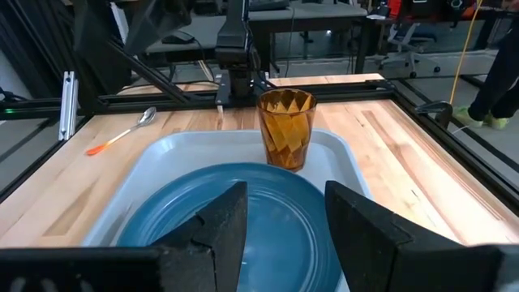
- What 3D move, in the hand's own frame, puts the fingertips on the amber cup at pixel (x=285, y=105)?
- 2.1 centimetres right; 3.0 centimetres down; 31.7 centimetres forward.
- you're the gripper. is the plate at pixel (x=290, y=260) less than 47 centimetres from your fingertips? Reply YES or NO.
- YES.
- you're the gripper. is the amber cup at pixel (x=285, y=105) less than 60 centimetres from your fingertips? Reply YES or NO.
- YES.
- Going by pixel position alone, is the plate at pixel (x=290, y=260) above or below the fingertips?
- Below.
